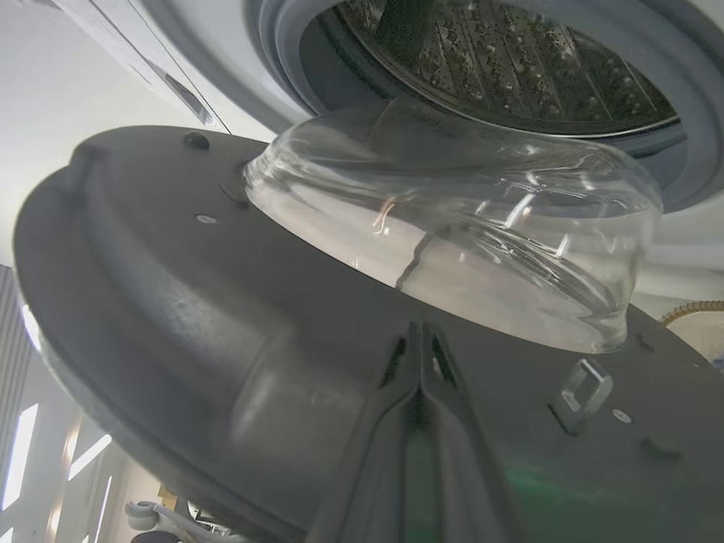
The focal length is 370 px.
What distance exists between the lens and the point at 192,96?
16.45 inches

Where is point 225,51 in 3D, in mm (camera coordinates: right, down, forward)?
(-104, -170, 300)

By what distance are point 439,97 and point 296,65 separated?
0.19m

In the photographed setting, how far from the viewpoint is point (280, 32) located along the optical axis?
245 millimetres

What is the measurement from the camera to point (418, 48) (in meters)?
0.39

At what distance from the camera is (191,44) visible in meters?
0.31

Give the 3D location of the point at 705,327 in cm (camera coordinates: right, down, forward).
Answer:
(40.2, 6.6, 39.0)

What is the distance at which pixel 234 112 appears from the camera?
0.41 meters

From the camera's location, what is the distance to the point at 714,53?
0.384 ft

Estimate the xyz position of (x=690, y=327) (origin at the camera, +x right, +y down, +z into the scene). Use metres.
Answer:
(0.385, 0.067, 0.394)

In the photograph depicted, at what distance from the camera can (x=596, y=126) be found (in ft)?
1.12

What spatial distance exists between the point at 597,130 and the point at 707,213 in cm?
12.7

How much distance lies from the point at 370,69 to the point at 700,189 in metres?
0.29

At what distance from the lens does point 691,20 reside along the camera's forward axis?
10.9cm

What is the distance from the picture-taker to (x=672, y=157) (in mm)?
248
